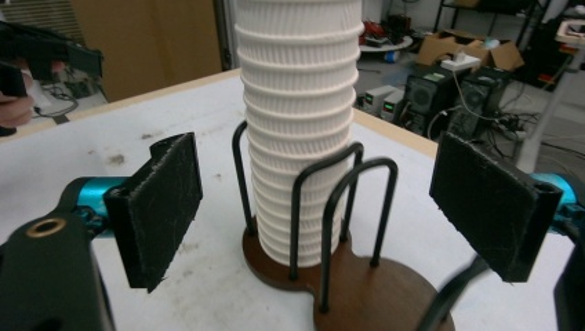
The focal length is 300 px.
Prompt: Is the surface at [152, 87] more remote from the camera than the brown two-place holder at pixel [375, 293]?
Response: Yes.

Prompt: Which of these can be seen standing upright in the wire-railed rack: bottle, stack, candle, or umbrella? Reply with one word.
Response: Stack

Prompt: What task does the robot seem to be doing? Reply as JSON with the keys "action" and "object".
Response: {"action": "placing in or removing from a rack", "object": "tall white ribbed stack"}

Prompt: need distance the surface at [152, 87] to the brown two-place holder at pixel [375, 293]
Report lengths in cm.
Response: 194.9

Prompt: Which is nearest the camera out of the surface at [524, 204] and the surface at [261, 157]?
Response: surface at [524, 204]

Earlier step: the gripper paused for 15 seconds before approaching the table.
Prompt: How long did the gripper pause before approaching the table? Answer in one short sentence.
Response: The gripper paused for 15 seconds.

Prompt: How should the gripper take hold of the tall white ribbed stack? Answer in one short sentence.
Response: Close the jaws gently around its sides so that it isn't crushed.

